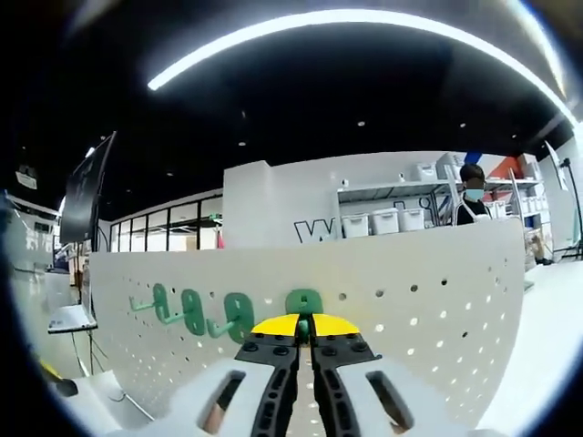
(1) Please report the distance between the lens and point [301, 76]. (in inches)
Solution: Depth: 62.6 in.
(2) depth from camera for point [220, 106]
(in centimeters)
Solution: The depth is 181.3 cm.
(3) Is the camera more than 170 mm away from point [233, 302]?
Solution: no
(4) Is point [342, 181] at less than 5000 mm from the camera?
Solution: yes
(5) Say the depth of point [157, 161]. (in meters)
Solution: The depth is 2.392 m.
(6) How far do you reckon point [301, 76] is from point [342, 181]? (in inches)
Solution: ~51.3 in
